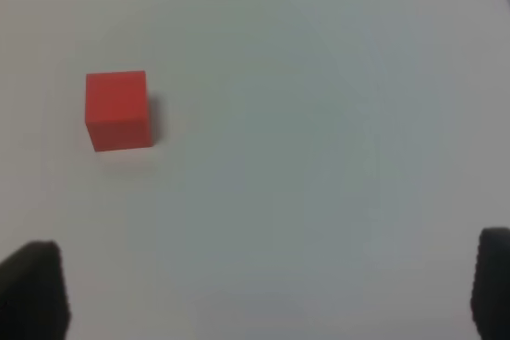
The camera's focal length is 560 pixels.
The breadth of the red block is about 1.6 inches.
